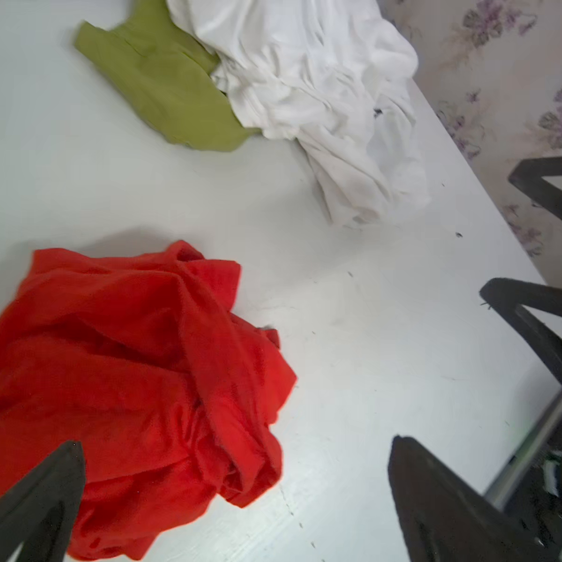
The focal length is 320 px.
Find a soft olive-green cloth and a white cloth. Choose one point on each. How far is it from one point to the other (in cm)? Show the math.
Soft olive-green cloth: pixel (150, 57), depth ≈ 36.3 cm
White cloth: pixel (318, 65), depth ≈ 37.4 cm
Offset across the image ≈ 19.7 cm
Depth offset = 37.4 - 36.3 = 1.1 cm
Distance = √(offset across the image² + depth offset²) = √(19.7² + 1.1²) = 19.7 cm
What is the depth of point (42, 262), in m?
0.245
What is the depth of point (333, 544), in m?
0.289
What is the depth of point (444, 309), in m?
0.424
